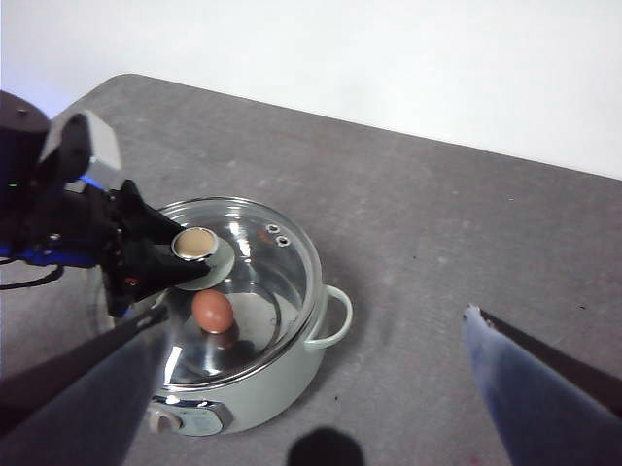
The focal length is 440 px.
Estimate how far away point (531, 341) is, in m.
0.11
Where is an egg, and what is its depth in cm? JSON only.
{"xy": [212, 311], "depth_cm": 47.2}
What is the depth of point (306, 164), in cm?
79.4
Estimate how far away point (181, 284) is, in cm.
42.0
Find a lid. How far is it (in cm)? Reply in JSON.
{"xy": [270, 286], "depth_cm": 55.3}
